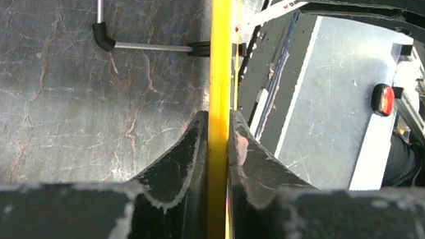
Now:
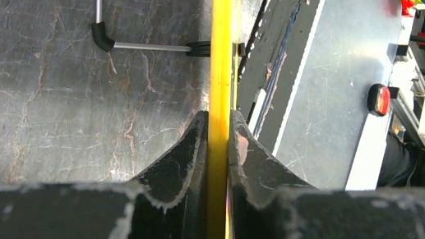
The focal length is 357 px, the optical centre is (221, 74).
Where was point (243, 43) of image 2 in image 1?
[245, 44]
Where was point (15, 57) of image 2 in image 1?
[16, 57]
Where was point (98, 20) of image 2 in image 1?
[99, 21]
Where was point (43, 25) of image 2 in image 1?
[45, 25]
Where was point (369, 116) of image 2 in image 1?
[373, 116]
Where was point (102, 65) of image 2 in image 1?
[103, 65]
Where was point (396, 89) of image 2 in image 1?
[400, 90]
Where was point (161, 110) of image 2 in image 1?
[163, 110]
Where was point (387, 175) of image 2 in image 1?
[392, 175]
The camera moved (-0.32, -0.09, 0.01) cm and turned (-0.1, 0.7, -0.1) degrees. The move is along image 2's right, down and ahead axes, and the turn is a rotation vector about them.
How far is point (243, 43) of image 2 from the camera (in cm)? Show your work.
Same point in image 1: (245, 44)
Lens distortion: small
With the camera's turn undone = (245, 44) rotated by (0.1, -0.7, 0.1) degrees = (241, 43)
Shift in x = 241 − 243 = -2 px, too small to triangulate
Depth ≈ 42.8 cm
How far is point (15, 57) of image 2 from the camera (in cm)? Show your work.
Same point in image 1: (16, 57)
Lens distortion: small
With the camera's turn undone = (16, 57) rotated by (0.1, -0.7, 0.1) degrees = (10, 56)
Shift in x = 10 − 15 = -5 px, too small to triangulate
Depth ≈ 24.6 cm
